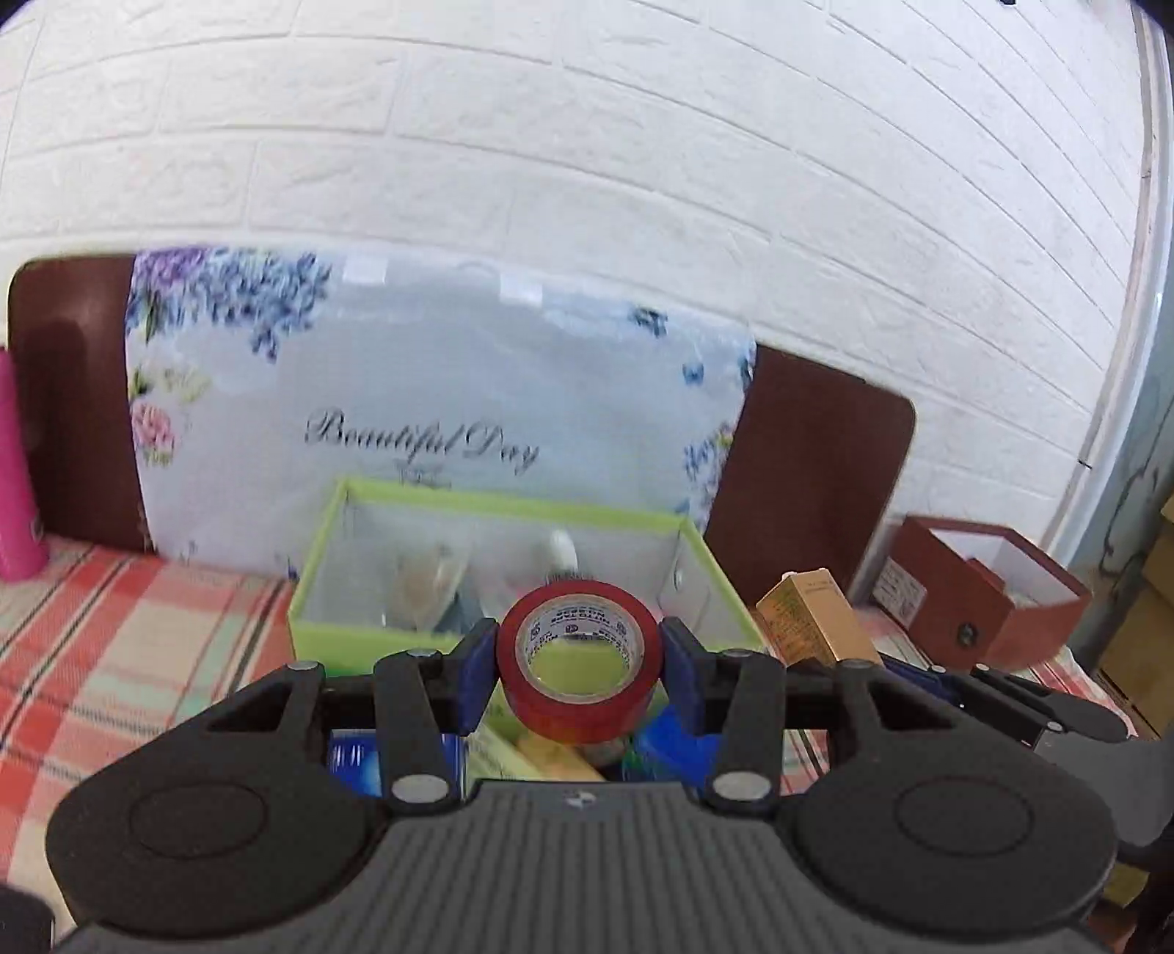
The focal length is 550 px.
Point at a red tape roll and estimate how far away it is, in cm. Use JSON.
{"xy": [617, 717], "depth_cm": 12.6}
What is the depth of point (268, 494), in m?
0.371
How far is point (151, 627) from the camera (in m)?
0.298
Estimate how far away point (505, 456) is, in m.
0.397
